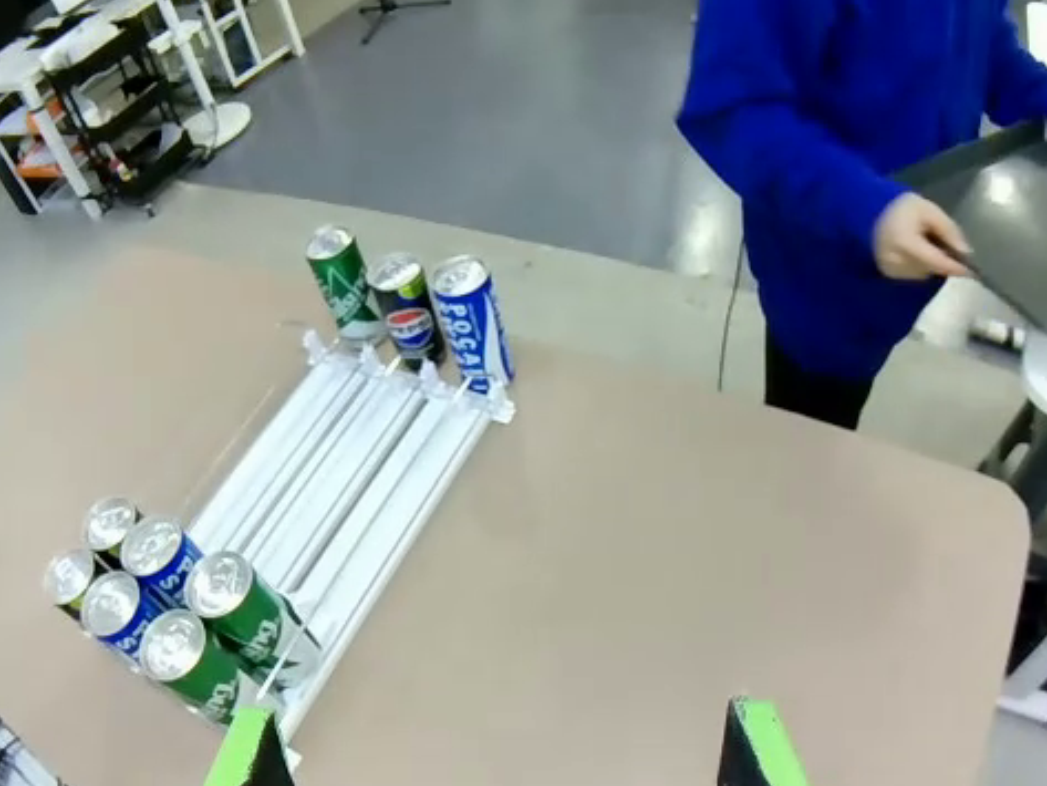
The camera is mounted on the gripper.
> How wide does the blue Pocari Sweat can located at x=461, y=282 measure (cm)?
Looks like 5.1 cm.
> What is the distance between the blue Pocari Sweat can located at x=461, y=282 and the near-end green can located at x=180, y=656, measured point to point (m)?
That's roughly 0.379 m.
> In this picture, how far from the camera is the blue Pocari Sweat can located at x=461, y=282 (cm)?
That's 67.5 cm.
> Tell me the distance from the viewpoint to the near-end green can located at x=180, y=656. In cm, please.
Close to 48.9 cm.
